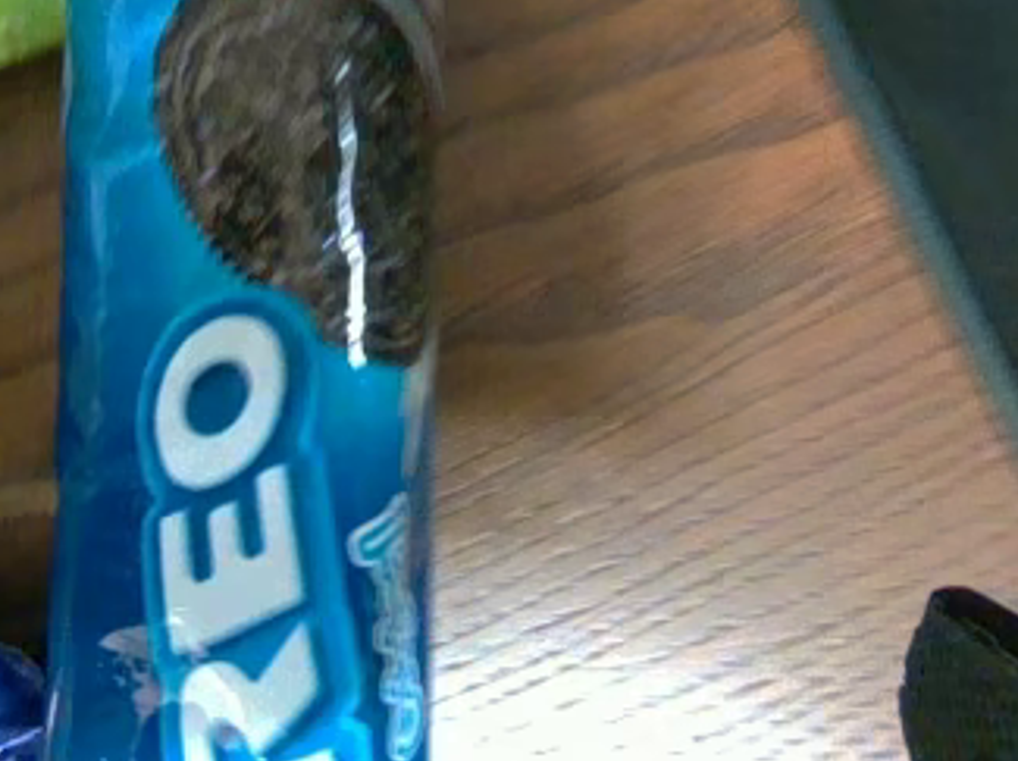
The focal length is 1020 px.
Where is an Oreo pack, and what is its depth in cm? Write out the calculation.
Pixel: (239, 696)
Endpoints: (68, 279), (431, 287)
Apparent span = √((431 - 68)² + (287 - 279)²) = 363 px
Actual span ≈ 3.8 cm
Distance = focal length · actual span / apparent span = 1020 · 3.8 / 363 = 10.7 cm
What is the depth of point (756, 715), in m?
0.146
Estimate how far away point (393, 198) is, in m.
0.108
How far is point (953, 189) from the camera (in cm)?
13.8
